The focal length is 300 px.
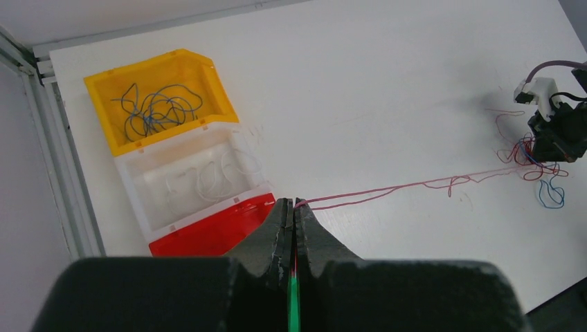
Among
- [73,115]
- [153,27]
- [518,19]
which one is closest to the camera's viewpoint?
[73,115]

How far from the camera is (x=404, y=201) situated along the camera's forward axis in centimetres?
54.4

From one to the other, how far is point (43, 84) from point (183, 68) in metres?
0.236

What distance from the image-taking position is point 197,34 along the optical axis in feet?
1.752

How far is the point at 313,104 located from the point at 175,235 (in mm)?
319

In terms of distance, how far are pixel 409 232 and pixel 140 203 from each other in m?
0.434

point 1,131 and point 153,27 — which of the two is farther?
point 153,27

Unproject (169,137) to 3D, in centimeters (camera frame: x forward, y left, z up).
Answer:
(40.8, 17.5, 4.1)

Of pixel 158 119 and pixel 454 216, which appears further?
pixel 454 216

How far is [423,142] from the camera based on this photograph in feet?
1.890

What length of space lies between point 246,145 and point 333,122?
0.564ft

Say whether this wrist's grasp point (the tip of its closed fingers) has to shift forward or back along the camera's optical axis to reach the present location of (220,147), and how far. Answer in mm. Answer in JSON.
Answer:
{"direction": "forward", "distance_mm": 344}

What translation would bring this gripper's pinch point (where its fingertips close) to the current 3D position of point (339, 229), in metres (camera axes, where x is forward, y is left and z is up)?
(0.361, -0.072, -0.086)

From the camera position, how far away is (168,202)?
461 millimetres

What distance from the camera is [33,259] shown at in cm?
39.0

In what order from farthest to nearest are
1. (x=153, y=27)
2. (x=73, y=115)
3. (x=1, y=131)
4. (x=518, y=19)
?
(x=518, y=19) > (x=153, y=27) > (x=73, y=115) > (x=1, y=131)

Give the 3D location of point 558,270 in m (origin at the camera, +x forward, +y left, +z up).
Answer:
(0.577, -0.506, -0.198)

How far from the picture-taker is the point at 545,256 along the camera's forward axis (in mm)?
577

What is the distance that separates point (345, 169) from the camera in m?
0.535

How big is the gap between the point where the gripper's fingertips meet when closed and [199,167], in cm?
36.7

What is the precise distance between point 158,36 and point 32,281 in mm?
411

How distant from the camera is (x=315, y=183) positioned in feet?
1.701

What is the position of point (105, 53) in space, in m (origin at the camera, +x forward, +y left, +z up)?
(0.496, 0.321, 0.192)

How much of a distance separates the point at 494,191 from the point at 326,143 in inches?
13.79

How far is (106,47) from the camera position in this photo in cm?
49.8

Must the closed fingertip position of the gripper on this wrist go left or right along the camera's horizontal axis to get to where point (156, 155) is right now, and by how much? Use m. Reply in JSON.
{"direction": "left", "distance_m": 0.197}
